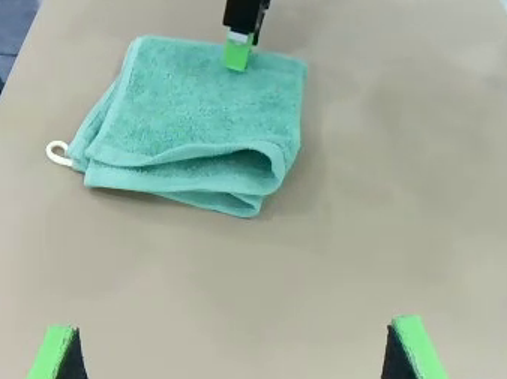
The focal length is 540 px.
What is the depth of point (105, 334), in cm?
35.7
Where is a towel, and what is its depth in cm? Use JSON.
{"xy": [192, 110], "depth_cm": 48.7}
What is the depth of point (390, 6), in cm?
62.9
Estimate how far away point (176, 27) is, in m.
0.571
